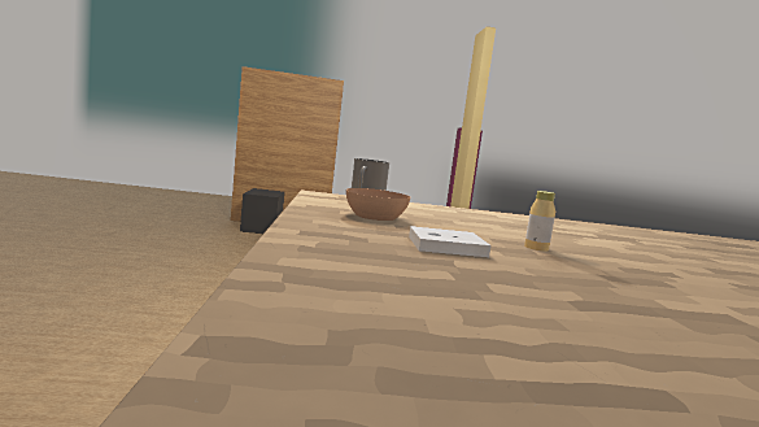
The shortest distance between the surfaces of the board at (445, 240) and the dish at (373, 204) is 0.110m.
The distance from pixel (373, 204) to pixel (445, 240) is 0.219m.
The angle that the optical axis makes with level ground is 9 degrees.
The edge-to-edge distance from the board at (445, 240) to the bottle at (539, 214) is 0.104m.
